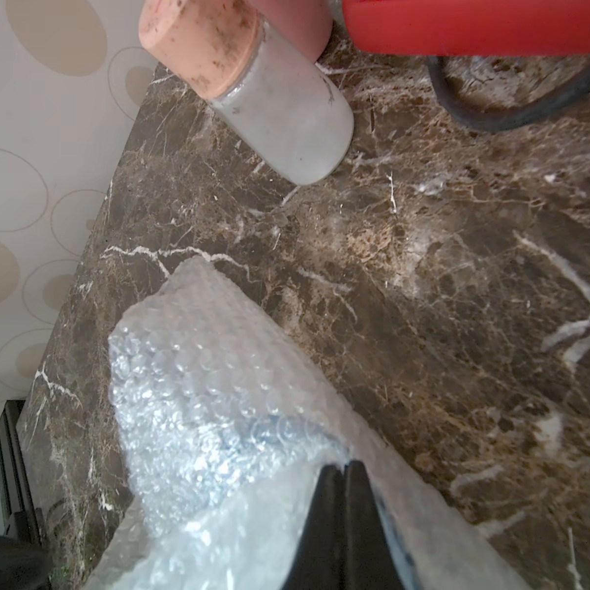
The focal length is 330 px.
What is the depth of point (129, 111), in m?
0.526
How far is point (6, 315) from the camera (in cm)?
48.7
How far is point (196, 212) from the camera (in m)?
0.316
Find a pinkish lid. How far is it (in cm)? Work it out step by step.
Pixel: (201, 35)
Opposite edges: (146, 49), (253, 49)
Apparent size = 253 - 146 = 107 px
True size ≈ 4.8 cm
Depth = focal length × true size / apparent size = 330 × 4.8 / 107 = 14.8 cm
